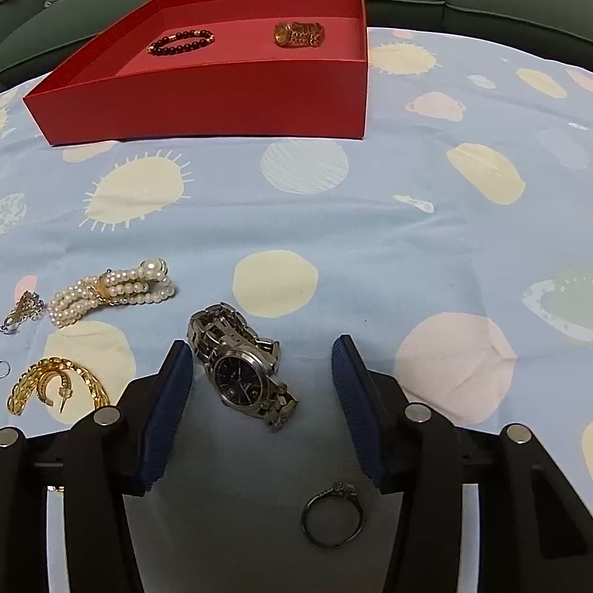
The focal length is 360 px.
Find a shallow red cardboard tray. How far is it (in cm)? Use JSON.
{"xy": [241, 84], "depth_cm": 17.7}
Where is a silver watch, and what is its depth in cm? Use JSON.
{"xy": [241, 362], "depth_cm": 11.4}
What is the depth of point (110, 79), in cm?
18.7
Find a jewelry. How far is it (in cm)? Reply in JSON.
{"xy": [147, 283], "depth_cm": 15.0}
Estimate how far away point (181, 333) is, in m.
0.138
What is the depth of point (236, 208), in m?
0.172
